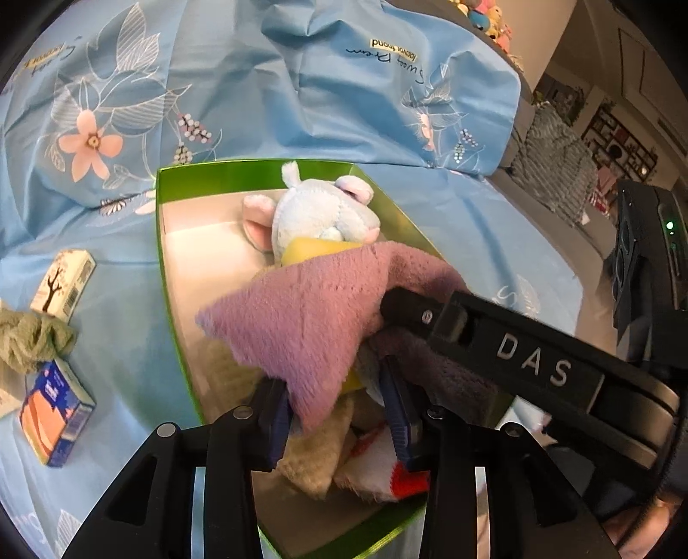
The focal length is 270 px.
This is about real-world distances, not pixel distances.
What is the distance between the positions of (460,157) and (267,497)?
0.667 meters

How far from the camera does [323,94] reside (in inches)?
12.46

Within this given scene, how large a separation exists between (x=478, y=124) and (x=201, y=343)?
608mm

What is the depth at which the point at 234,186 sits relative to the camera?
209 mm

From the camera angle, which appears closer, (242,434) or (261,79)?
(242,434)

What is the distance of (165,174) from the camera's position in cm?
15.9

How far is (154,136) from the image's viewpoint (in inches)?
8.30

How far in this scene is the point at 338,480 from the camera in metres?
0.113

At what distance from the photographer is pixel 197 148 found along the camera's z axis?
266 millimetres

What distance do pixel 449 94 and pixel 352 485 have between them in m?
0.604

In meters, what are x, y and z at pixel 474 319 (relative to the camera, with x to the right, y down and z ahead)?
(0.036, 0.007, 0.066)

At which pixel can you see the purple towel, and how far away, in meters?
(301,318), 0.091 meters

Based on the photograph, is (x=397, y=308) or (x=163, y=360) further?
(x=163, y=360)

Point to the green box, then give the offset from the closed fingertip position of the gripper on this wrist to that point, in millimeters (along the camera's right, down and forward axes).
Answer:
(172,275), offset (-138, -49, 54)

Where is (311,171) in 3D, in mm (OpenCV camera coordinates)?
(-30, -121, 241)

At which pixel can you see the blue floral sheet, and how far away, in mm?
[129, 215], 222 mm

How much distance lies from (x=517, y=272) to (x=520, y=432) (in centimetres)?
34.9

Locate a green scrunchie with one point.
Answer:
(30,340)

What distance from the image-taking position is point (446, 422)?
0.218 feet

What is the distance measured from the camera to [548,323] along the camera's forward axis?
291mm

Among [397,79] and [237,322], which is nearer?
[237,322]
